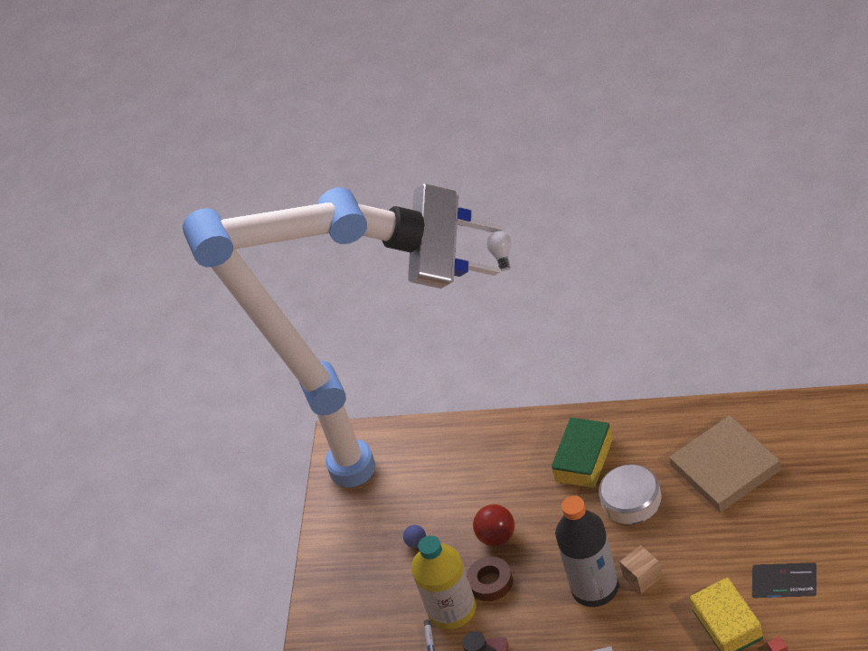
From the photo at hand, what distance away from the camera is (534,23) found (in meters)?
5.341

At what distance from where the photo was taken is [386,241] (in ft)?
10.423

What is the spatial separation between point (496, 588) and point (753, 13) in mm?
2330

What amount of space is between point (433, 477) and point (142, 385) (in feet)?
5.140

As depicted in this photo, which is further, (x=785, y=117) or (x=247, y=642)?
(x=785, y=117)

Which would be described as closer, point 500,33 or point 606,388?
point 606,388

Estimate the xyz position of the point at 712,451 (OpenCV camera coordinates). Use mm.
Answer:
(393, 178, 3306)

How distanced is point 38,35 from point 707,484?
2.909 m

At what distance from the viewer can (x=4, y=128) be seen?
5479 mm

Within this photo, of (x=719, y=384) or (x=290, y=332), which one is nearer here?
(x=290, y=332)

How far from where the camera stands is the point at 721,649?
3.093 metres

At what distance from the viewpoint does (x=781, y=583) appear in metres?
3.162

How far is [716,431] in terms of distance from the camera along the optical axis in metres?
3.328

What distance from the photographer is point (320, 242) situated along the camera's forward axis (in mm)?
5017

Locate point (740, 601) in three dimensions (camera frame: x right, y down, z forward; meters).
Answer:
(0.407, 0.367, 3.114)

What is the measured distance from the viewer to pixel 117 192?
17.241 feet

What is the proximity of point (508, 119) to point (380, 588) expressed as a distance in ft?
6.693
